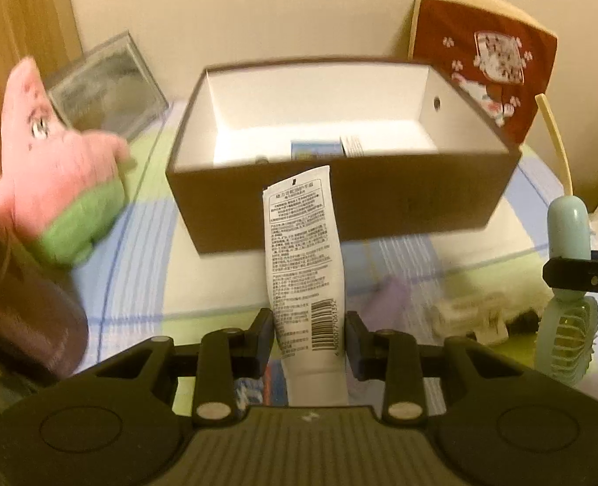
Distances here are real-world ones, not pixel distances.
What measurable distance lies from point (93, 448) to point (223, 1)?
622 mm

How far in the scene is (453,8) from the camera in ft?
1.12

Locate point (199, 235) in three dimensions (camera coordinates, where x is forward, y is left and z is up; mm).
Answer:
(317, 100, 8)

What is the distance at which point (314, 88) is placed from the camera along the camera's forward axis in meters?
0.45

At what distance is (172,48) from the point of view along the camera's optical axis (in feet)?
1.63

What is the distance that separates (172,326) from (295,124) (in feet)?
1.16

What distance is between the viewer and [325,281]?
0.15m

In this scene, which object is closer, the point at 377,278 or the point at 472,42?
the point at 377,278

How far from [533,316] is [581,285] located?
0.500ft

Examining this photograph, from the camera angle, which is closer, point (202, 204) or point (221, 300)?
point (202, 204)

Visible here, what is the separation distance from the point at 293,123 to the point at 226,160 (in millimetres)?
127

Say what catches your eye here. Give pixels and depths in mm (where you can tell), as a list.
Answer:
- pink star plush (51, 170): 259 mm
- white clip (468, 317): 254 mm
- brown box (341, 199): 295 mm
- dark brown jar (16, 311)
- white tube (303, 245): 165 mm
- purple tube (391, 295): 287 mm

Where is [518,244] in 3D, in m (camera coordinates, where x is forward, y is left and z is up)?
(0.342, -0.273, -0.003)

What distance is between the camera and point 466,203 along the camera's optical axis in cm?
31.6

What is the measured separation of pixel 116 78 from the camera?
0.44m

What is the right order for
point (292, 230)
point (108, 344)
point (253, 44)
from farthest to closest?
point (253, 44) > point (108, 344) > point (292, 230)

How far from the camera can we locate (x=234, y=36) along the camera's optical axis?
19.90 inches

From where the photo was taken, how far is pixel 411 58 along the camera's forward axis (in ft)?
1.37
